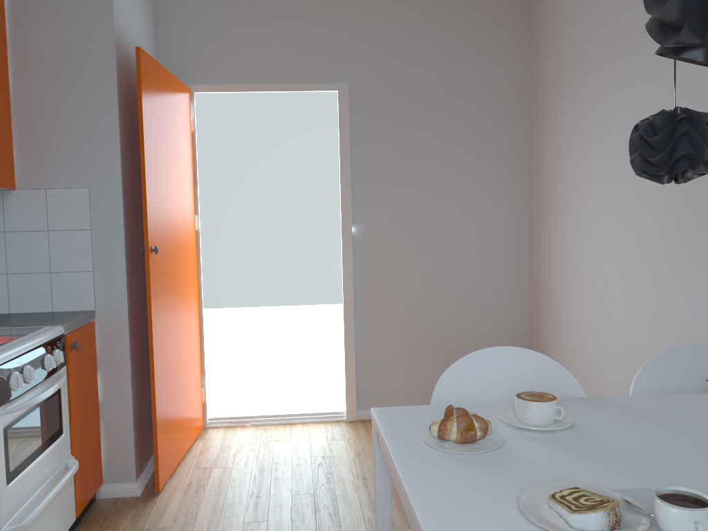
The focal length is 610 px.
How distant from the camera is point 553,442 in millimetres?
1264

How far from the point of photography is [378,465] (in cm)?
150

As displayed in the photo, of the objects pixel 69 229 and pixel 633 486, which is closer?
pixel 633 486

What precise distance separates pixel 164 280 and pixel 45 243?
548 millimetres

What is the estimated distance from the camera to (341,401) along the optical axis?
25.9 ft

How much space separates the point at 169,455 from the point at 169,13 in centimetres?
248

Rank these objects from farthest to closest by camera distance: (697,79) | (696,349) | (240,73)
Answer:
1. (240,73)
2. (697,79)
3. (696,349)

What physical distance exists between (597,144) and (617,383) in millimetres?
1138

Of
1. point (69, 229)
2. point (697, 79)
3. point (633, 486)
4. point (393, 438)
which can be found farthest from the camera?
point (69, 229)

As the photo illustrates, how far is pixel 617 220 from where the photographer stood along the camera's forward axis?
9.18 feet

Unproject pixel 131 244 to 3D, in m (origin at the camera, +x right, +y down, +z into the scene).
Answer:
(-0.96, -0.07, 2.86)

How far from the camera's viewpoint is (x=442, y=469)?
1.14 metres

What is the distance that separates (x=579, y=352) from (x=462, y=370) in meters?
1.71

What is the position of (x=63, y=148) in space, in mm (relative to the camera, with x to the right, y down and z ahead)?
(-1203, -489, 2713)

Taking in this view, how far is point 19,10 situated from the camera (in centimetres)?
267

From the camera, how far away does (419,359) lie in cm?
383

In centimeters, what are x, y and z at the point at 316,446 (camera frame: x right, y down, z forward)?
(-11, 103, 337)

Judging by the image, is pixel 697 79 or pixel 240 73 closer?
pixel 697 79

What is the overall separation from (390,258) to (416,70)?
1156 mm

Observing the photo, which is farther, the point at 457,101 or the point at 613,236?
the point at 457,101

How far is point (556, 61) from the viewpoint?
11.1 feet

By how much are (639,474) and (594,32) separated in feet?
8.09

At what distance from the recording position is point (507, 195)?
380cm
